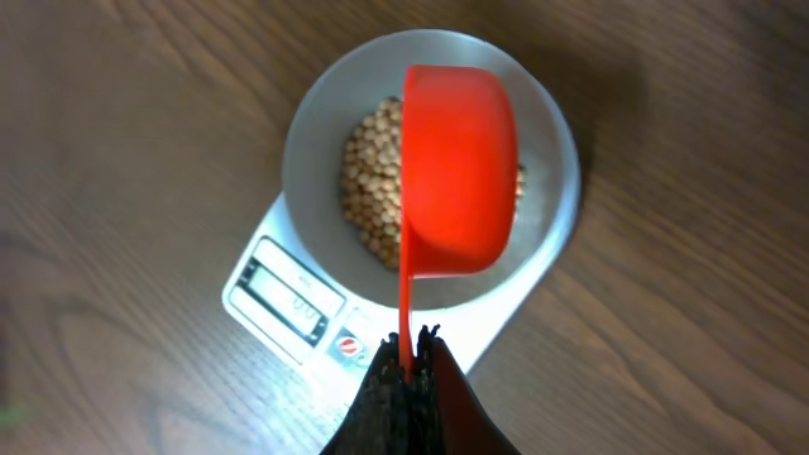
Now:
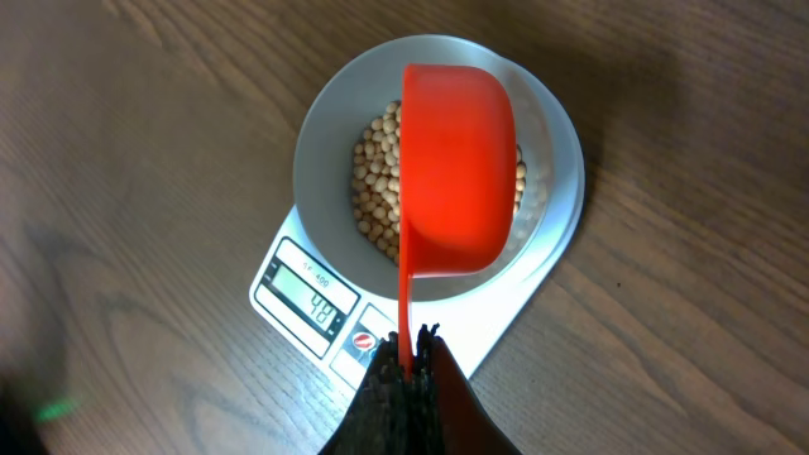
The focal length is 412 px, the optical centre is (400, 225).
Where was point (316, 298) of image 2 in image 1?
[298, 302]
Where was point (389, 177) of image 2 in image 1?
[383, 177]
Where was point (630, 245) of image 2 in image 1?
[617, 250]
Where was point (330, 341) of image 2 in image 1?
[312, 346]
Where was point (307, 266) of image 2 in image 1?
[289, 267]
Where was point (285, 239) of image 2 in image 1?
[264, 238]
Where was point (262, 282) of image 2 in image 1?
[237, 284]
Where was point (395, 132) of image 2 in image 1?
[389, 130]
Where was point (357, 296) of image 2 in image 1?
[343, 299]
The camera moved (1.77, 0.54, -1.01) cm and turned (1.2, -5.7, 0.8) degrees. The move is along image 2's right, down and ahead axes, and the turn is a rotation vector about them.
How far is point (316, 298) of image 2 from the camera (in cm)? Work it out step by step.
Match in image 1: (298, 302)
Lens distortion: small
Corrected for the turn = (298, 302) rotated by (-1.2, 5.7, -0.8) degrees = (341, 311)
Disparity in x = 341 - 316 = 25 px
Pixels from centre = 341 - 400 = -59 px
Depth = (focal length × move right - pixels from centre × move ahead) / disparity = (412 × 1.77 - (-59) × (-1.01)) / 25 = (729.24 - 59.59) / 25 = 669.65 / 25 = 26.8 cm
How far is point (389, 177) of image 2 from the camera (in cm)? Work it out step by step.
Match in image 1: (383, 177)
Lens distortion: small
Corrected for the turn = (383, 177) rotated by (-1.2, 5.7, -0.8) degrees = (423, 186)
Disparity in x = 423 - 389 = 34 px
Pixels from centre = 423 - 400 = 23 px
Depth = (focal length × move right - pixels from centre × move ahead) / disparity = (412 × 1.77 - 23 × (-1.01)) / 34 = (729.24 - (-23.23)) / 34 = 752.47 / 34 = 22.1 cm
